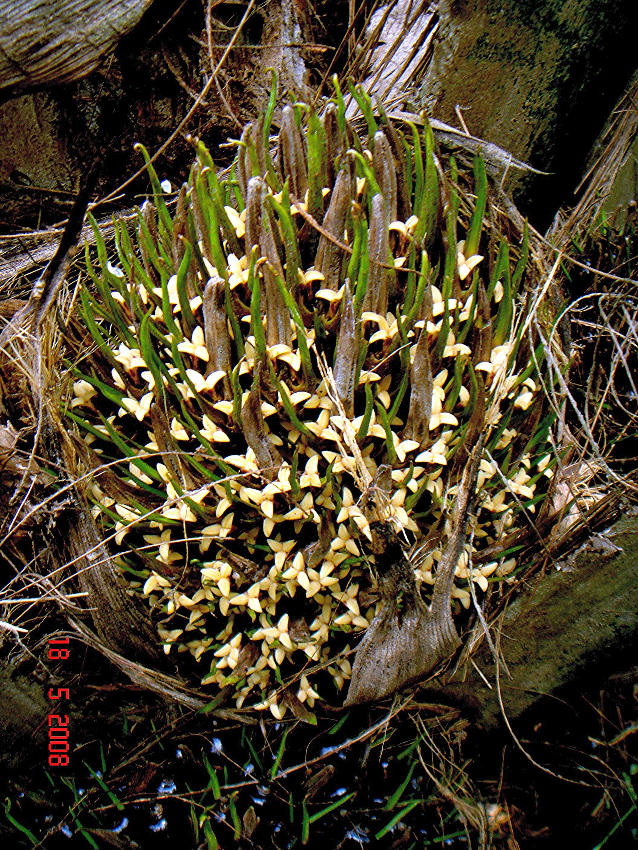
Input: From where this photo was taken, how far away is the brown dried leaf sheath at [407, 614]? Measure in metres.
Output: It's about 0.299 meters away.
